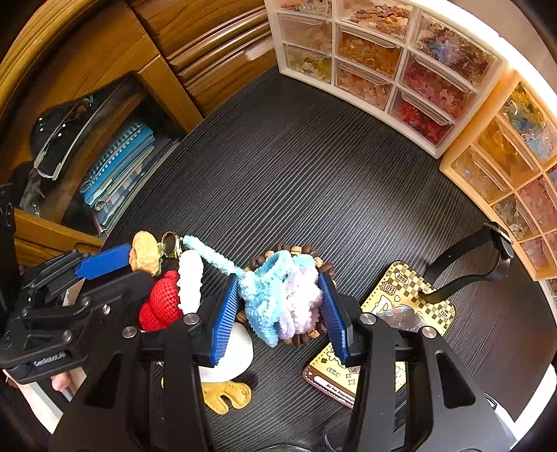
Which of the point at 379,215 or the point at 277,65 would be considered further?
the point at 277,65

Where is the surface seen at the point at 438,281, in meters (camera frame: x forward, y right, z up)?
(0.119, 0.115, -0.042)

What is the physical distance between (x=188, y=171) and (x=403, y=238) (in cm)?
18.0

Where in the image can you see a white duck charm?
[230, 354]

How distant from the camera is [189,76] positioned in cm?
26.5

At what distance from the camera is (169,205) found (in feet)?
0.55

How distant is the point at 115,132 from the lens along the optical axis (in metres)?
0.26

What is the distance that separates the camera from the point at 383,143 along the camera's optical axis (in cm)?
15.2

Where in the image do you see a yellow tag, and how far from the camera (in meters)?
[394, 313], 0.115 meters

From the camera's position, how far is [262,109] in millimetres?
179

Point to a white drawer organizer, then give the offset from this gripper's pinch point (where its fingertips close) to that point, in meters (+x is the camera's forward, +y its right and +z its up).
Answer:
(376, 51), offset (-0.024, 0.070, 0.161)

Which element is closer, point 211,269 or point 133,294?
point 133,294

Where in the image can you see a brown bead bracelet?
(306,250)

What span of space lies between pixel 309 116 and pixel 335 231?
10.3 cm

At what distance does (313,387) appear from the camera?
0.376 ft

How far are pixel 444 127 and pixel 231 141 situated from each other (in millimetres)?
177

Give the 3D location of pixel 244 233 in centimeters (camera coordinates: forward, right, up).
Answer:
(15.0, -2.4, -0.7)

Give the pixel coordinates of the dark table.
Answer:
(313, 167)

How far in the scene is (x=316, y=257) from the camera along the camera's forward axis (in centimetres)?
13.5

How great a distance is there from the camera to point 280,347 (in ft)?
0.41

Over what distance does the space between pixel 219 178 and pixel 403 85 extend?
16.3cm

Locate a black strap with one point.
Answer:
(465, 268)

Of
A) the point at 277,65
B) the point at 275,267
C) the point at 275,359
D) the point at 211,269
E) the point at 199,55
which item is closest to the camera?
the point at 275,267
